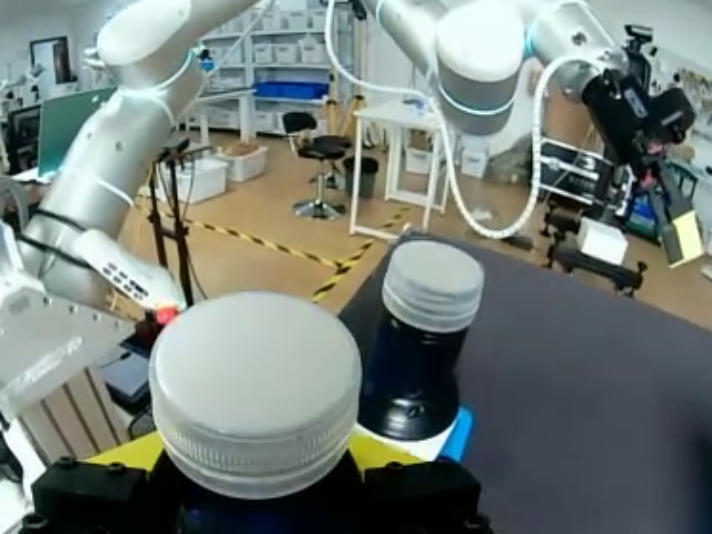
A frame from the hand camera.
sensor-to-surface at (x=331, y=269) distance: 2.02 meters
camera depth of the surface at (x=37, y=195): 0.77 meters
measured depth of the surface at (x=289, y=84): 4.01 meters
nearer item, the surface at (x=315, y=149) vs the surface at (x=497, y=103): the surface at (x=497, y=103)
